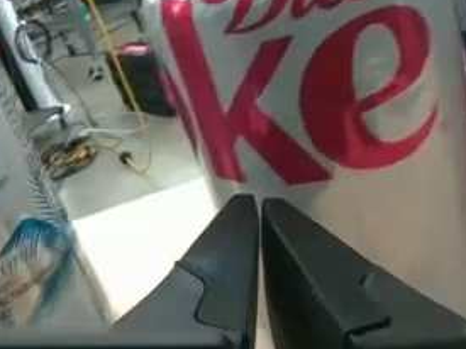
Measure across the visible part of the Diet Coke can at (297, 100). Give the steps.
Real size ≈ 5.9 cm
Edge pixels: (183, 119), (464, 73)
Size in pixels = √((464 − 183)² + (119 − 73)²) = 285 px
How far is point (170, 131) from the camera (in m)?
2.942
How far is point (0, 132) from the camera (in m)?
0.152
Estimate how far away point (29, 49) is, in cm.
328.8
